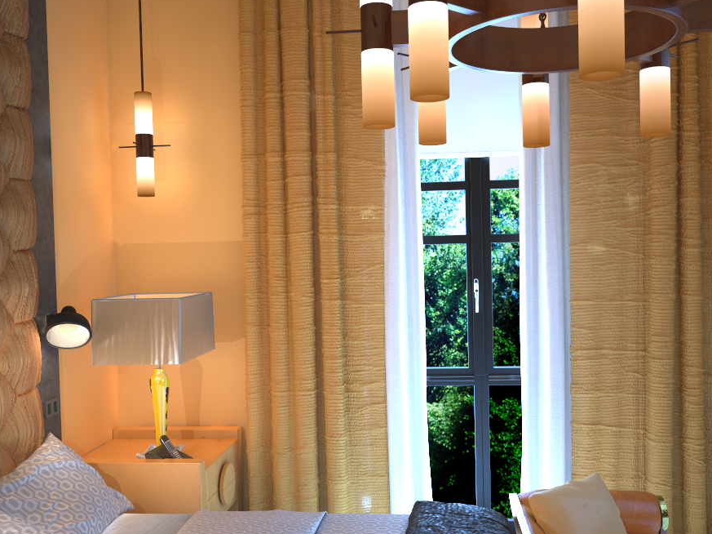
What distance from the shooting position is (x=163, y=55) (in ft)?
13.0

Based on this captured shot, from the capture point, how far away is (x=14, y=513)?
2614 millimetres

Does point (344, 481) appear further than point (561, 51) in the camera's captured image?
Yes

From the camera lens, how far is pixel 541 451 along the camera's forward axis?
3703 mm

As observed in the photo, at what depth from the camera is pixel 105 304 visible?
130 inches

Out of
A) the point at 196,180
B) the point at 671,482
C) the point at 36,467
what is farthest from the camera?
the point at 196,180

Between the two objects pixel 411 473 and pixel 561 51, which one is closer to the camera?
pixel 561 51

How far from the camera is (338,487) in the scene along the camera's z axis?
3669mm

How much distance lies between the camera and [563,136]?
3.67 meters

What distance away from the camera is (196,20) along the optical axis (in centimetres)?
393

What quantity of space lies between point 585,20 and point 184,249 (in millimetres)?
2952

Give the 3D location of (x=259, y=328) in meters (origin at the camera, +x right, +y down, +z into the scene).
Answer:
(-0.50, 0.32, 3.76)

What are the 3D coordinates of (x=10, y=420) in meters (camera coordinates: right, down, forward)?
(-1.38, 0.61, 2.91)

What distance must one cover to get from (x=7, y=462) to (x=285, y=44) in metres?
2.28

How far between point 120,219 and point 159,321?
981 millimetres

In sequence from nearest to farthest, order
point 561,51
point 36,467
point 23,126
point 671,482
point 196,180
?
1. point 561,51
2. point 36,467
3. point 23,126
4. point 671,482
5. point 196,180

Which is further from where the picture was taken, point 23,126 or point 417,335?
point 417,335

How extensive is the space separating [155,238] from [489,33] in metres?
2.44

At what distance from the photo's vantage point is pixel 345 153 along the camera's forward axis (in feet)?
12.1

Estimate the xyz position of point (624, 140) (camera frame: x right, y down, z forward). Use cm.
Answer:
(133, -62, 355)

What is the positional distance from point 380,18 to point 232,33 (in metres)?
2.23

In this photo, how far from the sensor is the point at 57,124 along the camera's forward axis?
346cm

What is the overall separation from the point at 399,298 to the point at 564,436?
108 centimetres
